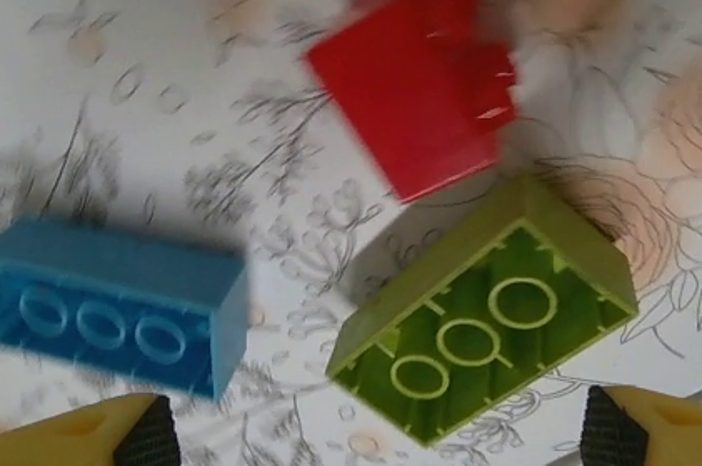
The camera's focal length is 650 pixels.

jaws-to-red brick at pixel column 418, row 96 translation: Right 6 millimeters; up 39 millimeters; forward 29 millimeters.
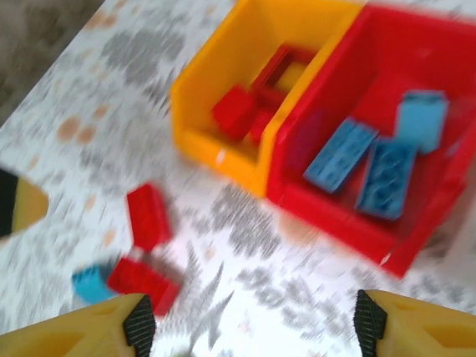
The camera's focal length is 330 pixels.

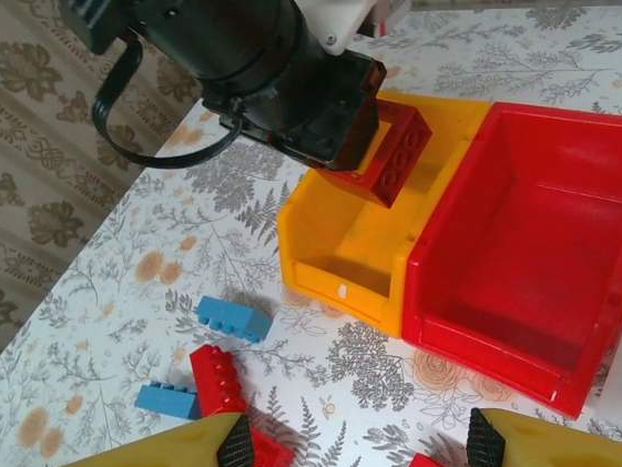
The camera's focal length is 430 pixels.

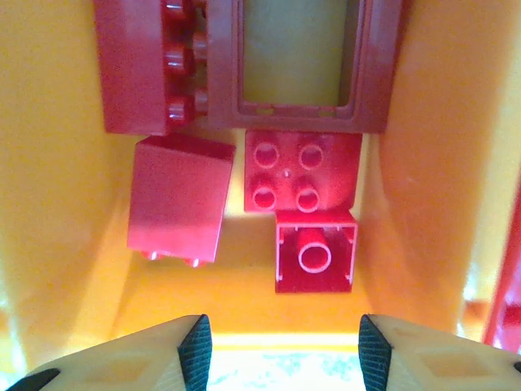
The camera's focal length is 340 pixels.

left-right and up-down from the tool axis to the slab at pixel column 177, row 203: Left 36 millimeters; up 24 millimeters.
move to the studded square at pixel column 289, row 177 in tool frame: Right 2 millimeters; up 28 millimeters; forward 47 millimeters.
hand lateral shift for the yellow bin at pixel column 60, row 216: Left 59 millimeters.
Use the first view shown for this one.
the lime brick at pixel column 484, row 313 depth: 136 millimeters.
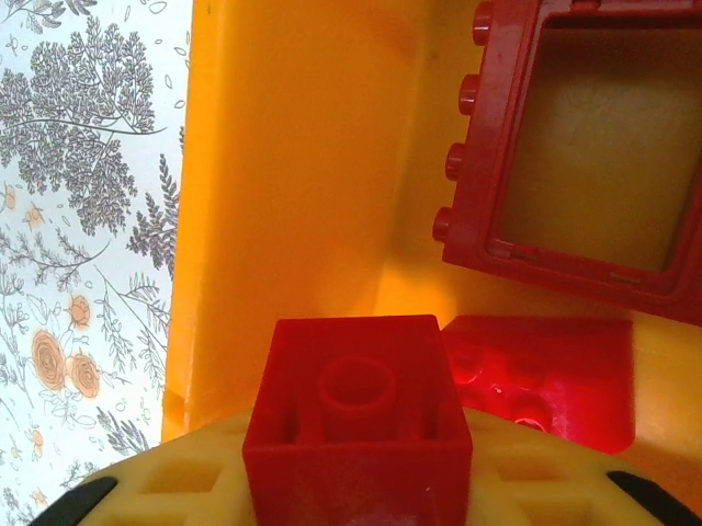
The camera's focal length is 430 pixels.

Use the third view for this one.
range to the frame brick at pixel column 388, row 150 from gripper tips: 212 millimeters.
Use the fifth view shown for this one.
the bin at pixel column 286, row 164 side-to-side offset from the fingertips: Left 15 millimeters.
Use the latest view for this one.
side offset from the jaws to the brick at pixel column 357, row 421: Left 1 millimeter.
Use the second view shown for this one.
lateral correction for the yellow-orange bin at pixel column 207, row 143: Left 39 millimeters.
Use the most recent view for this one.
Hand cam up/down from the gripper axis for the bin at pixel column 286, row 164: Up.
